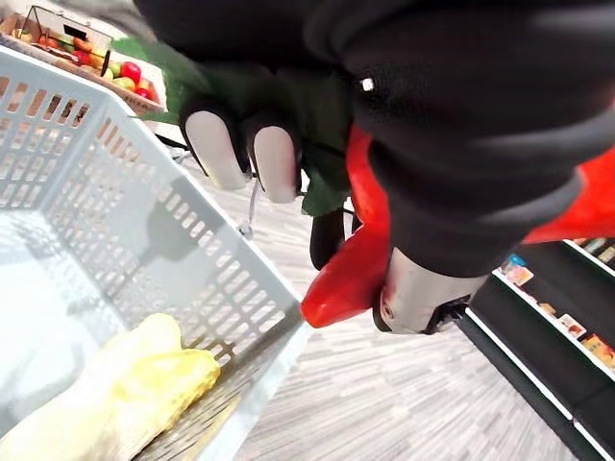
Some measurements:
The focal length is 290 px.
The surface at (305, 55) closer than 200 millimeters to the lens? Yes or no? yes
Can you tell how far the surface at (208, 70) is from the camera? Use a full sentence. Measured from the camera, the surface at (208, 70) is 98 millimeters away.
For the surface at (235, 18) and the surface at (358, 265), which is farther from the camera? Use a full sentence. Between the surface at (235, 18) and the surface at (358, 265), the object deeper in the scene is the surface at (358, 265).
